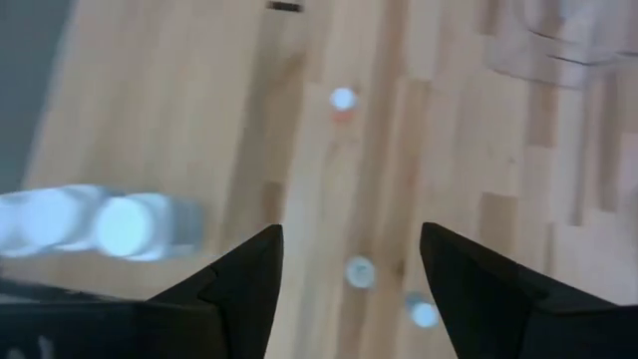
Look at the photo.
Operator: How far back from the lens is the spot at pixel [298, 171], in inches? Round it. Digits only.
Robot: 18
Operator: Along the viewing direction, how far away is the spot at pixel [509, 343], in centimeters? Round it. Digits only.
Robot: 6
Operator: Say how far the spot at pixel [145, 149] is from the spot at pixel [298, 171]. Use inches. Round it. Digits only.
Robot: 8
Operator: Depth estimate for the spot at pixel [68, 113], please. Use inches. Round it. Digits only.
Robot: 12
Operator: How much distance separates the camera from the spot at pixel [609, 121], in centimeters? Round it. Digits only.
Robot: 44
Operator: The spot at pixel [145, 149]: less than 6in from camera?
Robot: No.
